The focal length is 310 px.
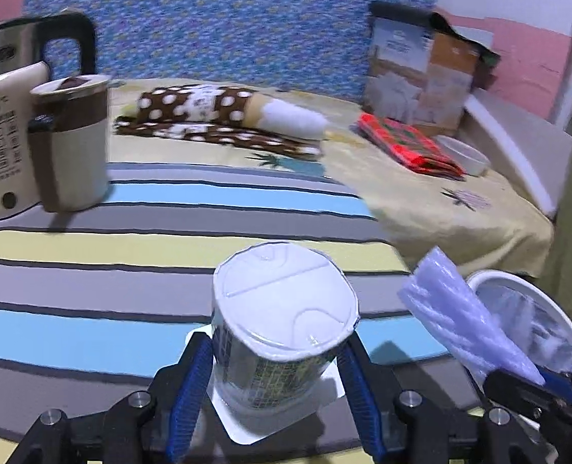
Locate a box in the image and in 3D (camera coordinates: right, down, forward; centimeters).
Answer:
[422, 68], at (52.0, -63.1, 99.8)

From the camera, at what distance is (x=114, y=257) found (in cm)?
24.1

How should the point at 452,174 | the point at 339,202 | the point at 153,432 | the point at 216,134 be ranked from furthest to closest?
the point at 452,174
the point at 216,134
the point at 339,202
the point at 153,432

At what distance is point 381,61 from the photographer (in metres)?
1.21

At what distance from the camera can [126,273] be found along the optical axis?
23.0 cm

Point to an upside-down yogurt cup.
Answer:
(280,333)

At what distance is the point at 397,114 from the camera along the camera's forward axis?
1196mm

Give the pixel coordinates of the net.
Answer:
(463, 312)

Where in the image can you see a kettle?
[20, 48]

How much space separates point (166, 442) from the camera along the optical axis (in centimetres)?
6.0

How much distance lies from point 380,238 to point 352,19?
132.6cm

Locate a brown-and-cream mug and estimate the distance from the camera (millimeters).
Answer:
[73, 144], 237 millimeters

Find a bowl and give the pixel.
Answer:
(466,152)

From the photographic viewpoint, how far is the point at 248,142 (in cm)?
69.4

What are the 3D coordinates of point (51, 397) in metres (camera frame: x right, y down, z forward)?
(-0.143, 0.097, 0.130)

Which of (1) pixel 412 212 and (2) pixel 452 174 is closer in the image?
(1) pixel 412 212

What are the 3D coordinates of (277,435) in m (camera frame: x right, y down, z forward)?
(-0.004, 0.116, 0.153)

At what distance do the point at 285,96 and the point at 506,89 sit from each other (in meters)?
0.99

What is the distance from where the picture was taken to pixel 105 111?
0.27 m

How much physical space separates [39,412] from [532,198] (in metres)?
1.30

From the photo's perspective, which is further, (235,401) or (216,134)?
(216,134)

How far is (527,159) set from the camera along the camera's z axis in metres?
0.91

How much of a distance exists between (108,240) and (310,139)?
553 mm
